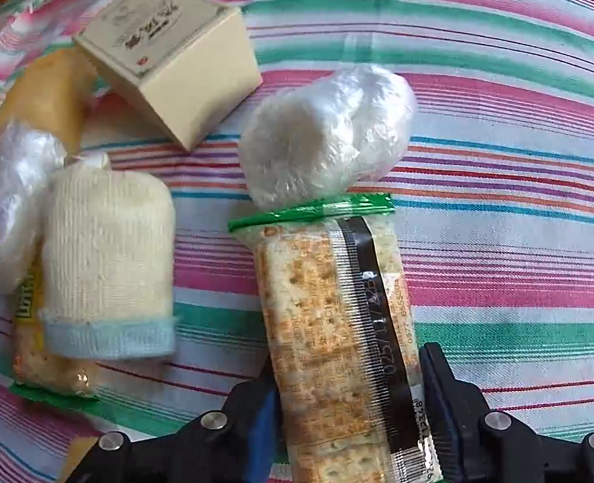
Input: Looking at this photo, what's the depth of the spot at <517, 340>?
Output: around 101 millimetres
Input: Looking at this photo, what's the depth of the spot at <340, 353>?
Output: around 95 millimetres
Input: Looking at this photo, what's the depth of the spot at <517, 330>?
Output: around 102 millimetres
Input: Looking at this photo, what's the depth of the spot at <197, 216>?
Output: around 138 millimetres
